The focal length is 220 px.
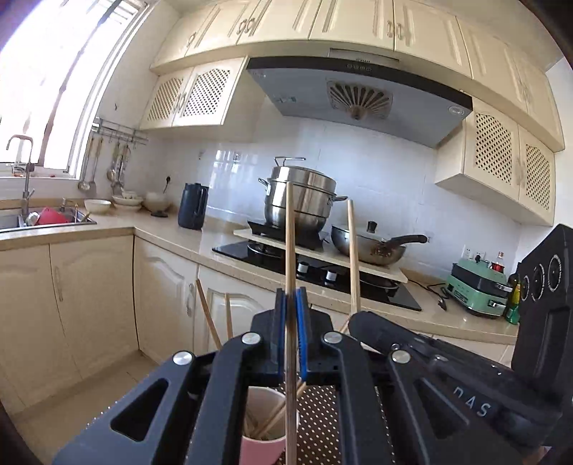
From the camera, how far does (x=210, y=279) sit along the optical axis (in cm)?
71.2

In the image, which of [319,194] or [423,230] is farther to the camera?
[423,230]

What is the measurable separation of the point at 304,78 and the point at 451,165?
0.743 m

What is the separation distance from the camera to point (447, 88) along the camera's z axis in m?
0.486

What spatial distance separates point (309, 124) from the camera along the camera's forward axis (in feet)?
3.750

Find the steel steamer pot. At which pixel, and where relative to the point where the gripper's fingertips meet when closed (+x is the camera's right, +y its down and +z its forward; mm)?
(303, 200), offset (55, -182, 689)

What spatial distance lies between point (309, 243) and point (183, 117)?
99.6 centimetres

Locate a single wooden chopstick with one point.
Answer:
[289,229]

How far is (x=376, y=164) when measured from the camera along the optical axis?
3.496 feet

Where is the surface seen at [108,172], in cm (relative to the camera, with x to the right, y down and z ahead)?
(-114.6, -42.6, 100.8)

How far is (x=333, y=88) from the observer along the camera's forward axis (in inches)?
31.02

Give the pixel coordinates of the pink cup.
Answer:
[263, 449]

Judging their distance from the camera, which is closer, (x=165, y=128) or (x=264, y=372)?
(x=264, y=372)

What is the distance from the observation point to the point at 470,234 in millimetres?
941

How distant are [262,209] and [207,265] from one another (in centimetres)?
64.5

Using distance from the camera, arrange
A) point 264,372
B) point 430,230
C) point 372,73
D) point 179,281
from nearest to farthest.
point 264,372
point 372,73
point 179,281
point 430,230

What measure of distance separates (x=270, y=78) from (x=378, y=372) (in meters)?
1.001

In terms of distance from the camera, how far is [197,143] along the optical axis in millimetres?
1356

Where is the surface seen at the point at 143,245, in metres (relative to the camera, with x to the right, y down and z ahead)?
(-0.625, 0.025, 0.802)

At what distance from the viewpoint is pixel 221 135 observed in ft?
3.776
